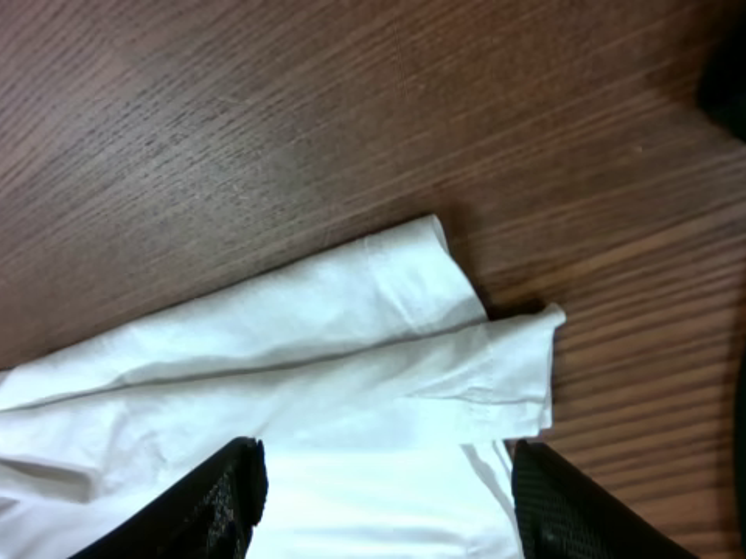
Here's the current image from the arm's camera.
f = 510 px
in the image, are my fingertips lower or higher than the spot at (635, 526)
Higher
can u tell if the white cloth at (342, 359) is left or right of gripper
Left
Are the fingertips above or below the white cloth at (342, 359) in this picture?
Below
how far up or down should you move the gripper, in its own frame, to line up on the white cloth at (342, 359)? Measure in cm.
3.9 centimeters down
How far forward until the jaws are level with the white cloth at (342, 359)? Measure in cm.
Around 9.3 centimeters
